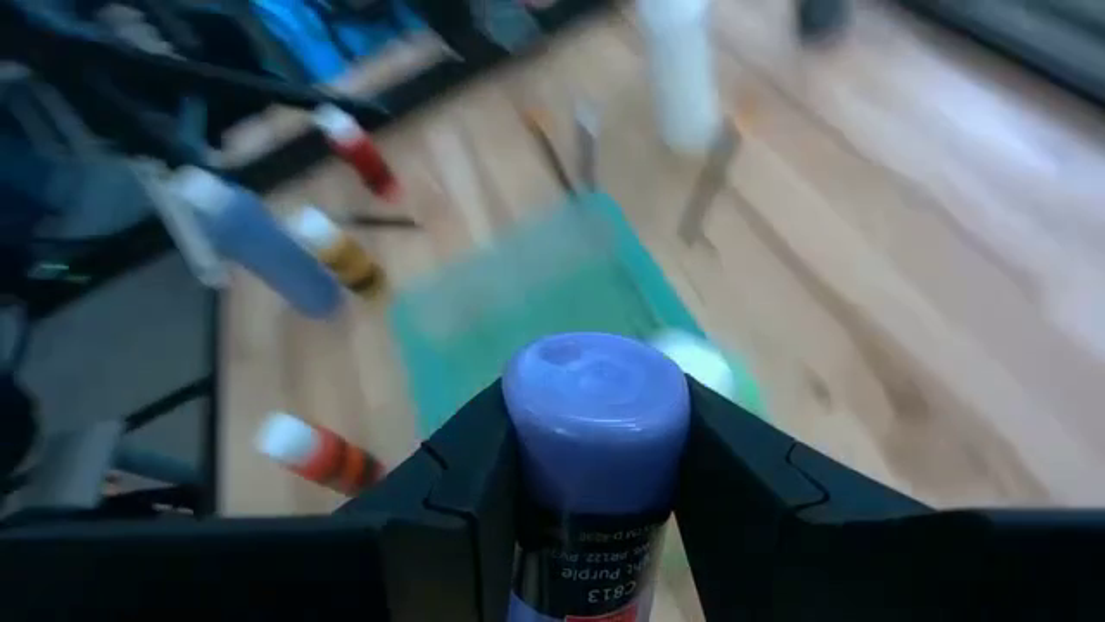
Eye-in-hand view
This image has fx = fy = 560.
**The purple cap at pixel (596, 396) wider than 16 mm?**
yes

**If the purple cap at pixel (596, 396) stays put, which way does the small purple bottle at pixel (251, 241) go to reach it, right or left?**
right

**To get the small purple bottle over to the purple cap at pixel (596, 396), would it have to move closer to the camera or farther from the camera?**
closer

**Using the small purple bottle as the anchor, which vertical direction in the image is the purple cap at pixel (596, 396)? Answer up or down.**
down

